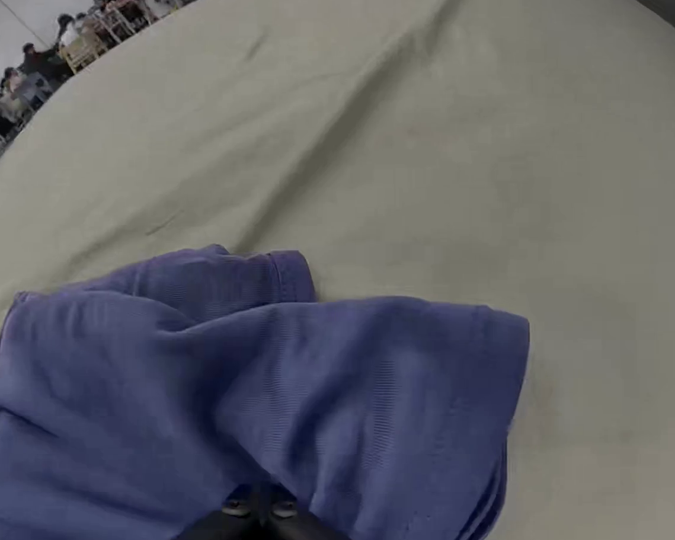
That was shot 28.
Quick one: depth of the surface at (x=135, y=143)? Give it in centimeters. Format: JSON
{"answer_cm": 28.1}
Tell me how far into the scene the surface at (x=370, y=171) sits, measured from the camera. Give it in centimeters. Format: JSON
{"answer_cm": 17.2}
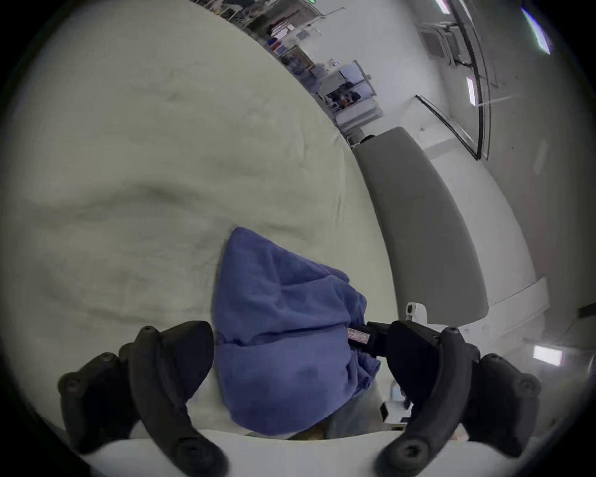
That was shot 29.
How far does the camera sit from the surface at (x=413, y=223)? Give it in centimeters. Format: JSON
{"answer_cm": 86.7}
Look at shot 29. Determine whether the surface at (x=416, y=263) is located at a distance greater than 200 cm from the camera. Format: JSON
{"answer": false}
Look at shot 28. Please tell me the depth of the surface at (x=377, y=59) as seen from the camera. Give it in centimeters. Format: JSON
{"answer_cm": 24.4}
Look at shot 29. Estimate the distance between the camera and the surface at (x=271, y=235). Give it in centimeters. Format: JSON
{"answer_cm": 21.3}
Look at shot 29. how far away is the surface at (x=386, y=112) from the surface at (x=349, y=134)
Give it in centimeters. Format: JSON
{"answer_cm": 211.5}
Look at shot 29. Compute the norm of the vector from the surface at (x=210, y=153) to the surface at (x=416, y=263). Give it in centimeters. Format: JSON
{"answer_cm": 97.9}
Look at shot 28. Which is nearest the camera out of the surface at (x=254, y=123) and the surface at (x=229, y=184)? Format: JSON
{"answer": "surface at (x=229, y=184)"}
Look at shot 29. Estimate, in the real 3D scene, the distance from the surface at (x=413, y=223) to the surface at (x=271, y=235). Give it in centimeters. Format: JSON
{"answer_cm": 95.2}
